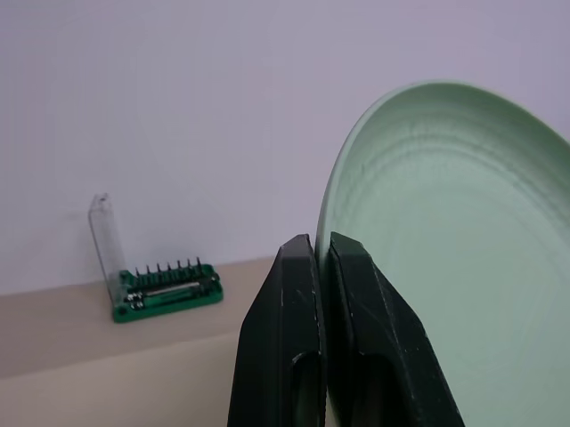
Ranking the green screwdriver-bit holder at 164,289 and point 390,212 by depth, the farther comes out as the green screwdriver-bit holder at 164,289.
